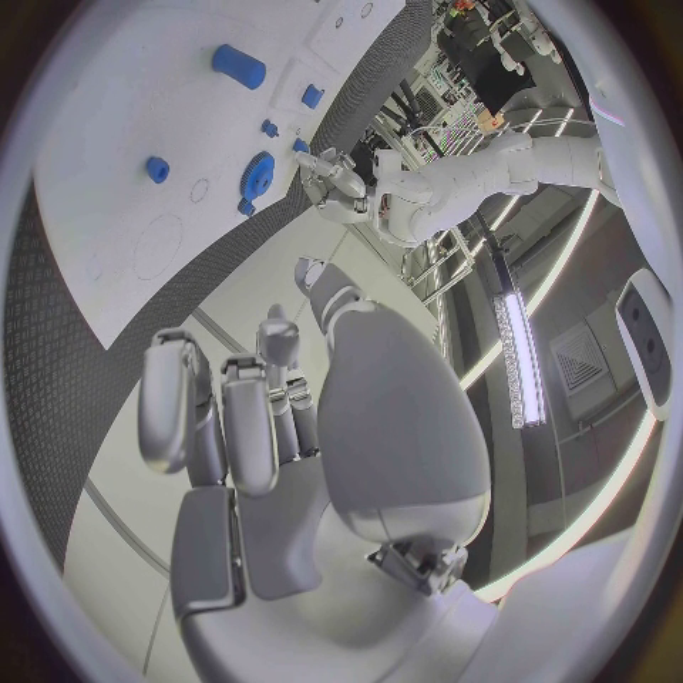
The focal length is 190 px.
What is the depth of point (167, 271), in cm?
17.8
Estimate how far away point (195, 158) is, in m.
0.12
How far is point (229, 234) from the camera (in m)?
0.29
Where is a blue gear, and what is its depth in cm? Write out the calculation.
Pixel: (256, 177)
Endpoints: (247, 198), (269, 153)
Apparent size = sqrt((269 - 247)^2 + (198 - 153)^2) = 50 px
Physical size: about 6.0 cm
Distance = focal length * physical size / apparent size = 190 * 6.0 / 50 = 22.8 cm
